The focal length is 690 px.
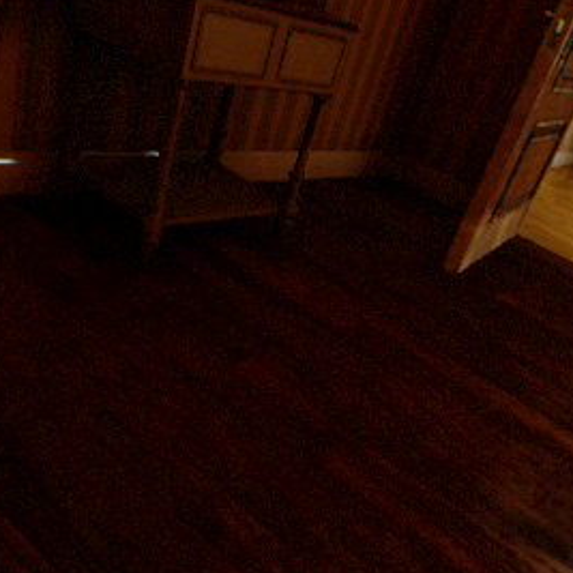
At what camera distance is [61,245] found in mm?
2357

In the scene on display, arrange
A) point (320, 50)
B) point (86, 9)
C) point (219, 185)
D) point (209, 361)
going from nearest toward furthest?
point (209, 361) < point (86, 9) < point (320, 50) < point (219, 185)

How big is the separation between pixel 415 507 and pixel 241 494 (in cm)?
45

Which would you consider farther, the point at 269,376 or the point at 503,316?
the point at 503,316

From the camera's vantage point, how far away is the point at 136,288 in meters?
2.24

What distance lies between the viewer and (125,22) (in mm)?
2221

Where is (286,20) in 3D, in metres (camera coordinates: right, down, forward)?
(0.01, -0.82, 2.33)

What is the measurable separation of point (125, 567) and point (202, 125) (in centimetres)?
230

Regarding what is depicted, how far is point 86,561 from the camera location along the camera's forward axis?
122 cm

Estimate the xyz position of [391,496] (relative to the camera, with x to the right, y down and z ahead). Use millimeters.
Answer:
(264, 530, 1646)

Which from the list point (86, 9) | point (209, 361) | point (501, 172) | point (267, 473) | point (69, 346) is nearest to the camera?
point (267, 473)

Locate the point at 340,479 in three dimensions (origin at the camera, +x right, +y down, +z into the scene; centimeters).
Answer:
(14, 49, 165)

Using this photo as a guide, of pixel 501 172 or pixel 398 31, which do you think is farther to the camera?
pixel 398 31

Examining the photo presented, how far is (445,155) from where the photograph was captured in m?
4.43

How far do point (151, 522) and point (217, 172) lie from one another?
190 centimetres

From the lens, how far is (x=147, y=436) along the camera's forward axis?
1593 millimetres

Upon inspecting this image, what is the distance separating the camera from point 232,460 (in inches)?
63.1

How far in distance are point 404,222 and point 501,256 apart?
57cm

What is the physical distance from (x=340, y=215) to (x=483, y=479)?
1987 millimetres

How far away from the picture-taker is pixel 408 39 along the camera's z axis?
4128 millimetres

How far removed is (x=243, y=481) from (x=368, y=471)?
1.16ft

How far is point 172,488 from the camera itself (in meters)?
1.46
